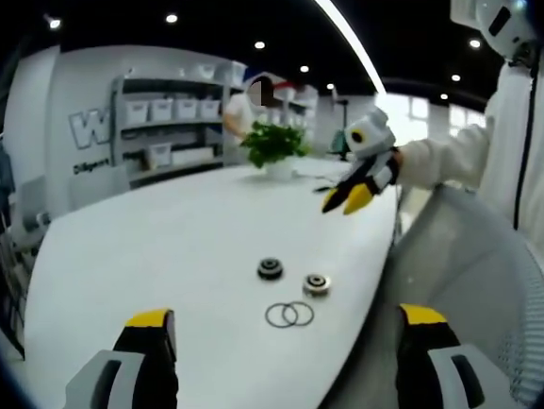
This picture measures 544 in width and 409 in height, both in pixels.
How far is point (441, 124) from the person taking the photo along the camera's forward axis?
3.29 metres

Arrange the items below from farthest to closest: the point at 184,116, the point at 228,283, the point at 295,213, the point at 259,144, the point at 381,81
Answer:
the point at 381,81
the point at 184,116
the point at 259,144
the point at 295,213
the point at 228,283

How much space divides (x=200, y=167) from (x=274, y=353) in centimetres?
311.8

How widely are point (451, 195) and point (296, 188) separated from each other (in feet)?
2.21

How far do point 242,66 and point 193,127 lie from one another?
48.95 inches

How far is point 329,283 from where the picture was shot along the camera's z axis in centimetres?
27.7

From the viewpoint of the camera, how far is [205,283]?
0.30m

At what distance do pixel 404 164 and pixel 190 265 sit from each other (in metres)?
0.43

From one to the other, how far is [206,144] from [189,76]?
3.821 ft

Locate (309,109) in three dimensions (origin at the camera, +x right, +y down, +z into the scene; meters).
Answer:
(0.869, -2.284, 4.351)

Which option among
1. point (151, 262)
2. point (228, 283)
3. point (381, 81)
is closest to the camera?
point (228, 283)

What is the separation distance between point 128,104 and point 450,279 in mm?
2435

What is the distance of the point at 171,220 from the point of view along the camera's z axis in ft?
1.81

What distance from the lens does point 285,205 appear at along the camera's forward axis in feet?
2.19

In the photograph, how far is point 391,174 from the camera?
27.4 centimetres

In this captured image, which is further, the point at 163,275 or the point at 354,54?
the point at 354,54

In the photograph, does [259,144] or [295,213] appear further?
[259,144]

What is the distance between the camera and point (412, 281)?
0.802 ft

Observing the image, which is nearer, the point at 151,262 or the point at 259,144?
the point at 151,262

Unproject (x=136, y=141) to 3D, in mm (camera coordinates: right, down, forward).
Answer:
(-1792, -859, 2114)

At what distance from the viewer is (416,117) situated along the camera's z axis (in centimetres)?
368.4

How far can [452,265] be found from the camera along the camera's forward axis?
0.534 feet

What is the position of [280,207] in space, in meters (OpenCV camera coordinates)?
(0.028, 0.009, 0.652)
